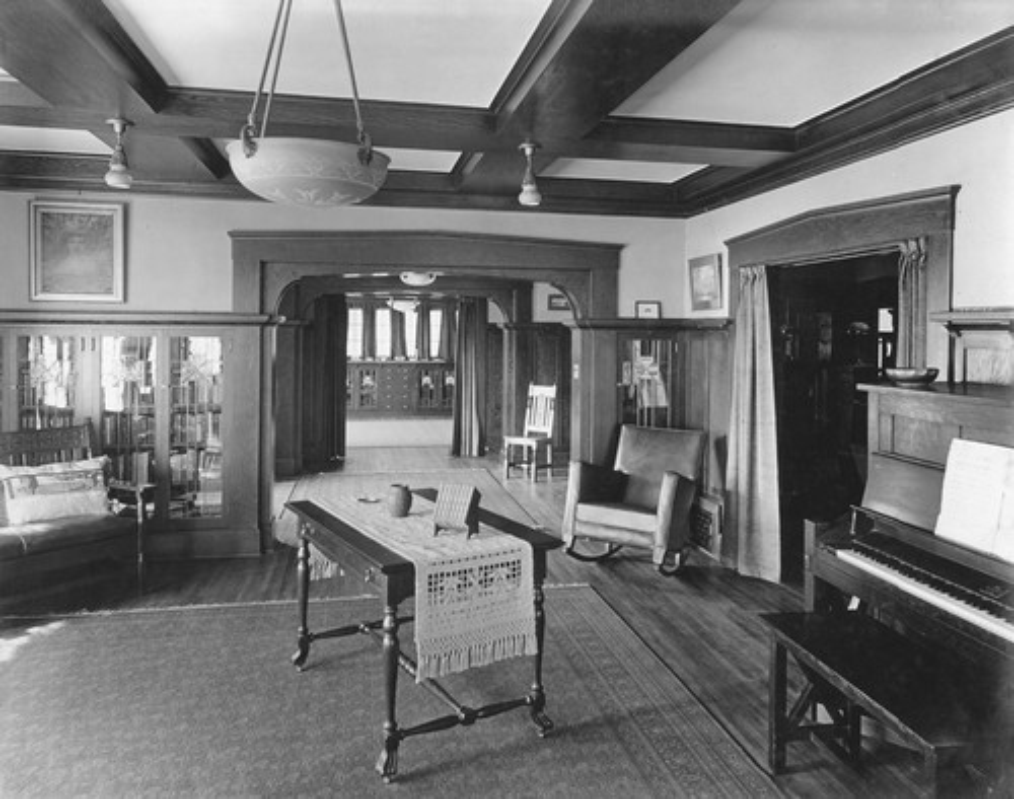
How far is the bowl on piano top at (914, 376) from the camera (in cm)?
318.2
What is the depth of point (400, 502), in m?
3.387
